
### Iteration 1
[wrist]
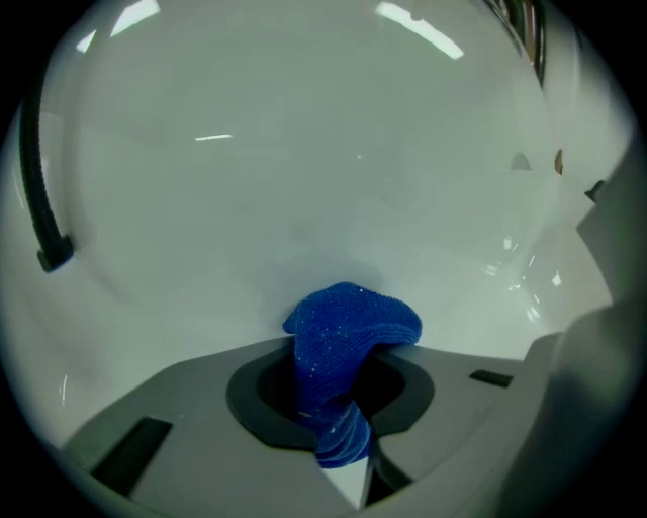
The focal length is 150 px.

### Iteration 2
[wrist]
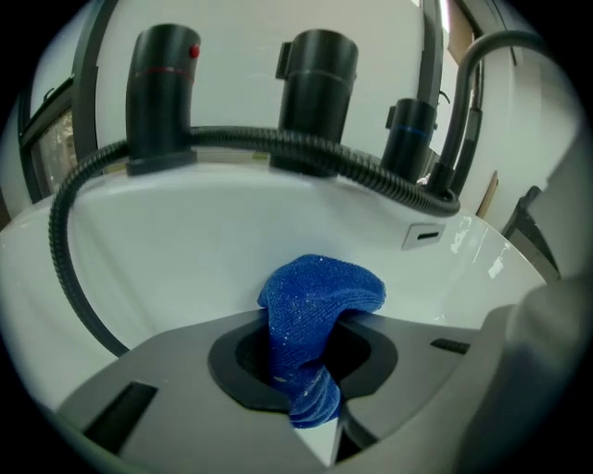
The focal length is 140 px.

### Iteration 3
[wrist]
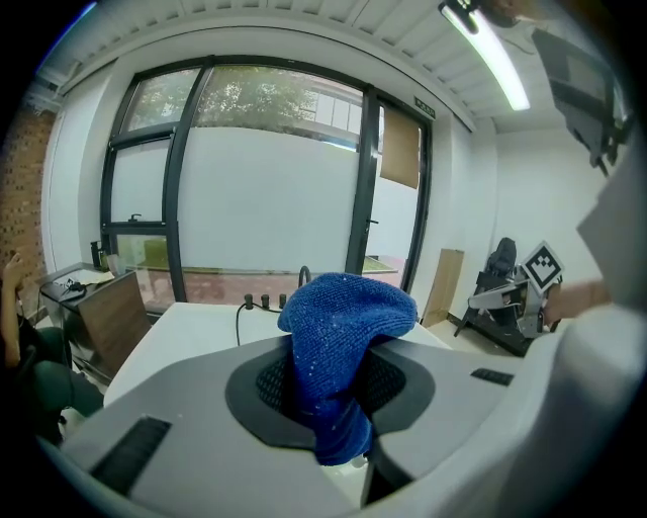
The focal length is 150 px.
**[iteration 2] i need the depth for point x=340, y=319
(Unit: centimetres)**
7.7 centimetres

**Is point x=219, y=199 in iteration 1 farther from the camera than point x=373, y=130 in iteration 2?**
nope

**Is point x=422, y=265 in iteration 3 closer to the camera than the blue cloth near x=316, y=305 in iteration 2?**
nope

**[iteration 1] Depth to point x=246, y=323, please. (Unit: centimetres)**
8.0 centimetres

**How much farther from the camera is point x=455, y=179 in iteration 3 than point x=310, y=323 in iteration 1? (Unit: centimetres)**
125.4 centimetres

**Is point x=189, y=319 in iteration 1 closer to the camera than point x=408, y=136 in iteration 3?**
yep

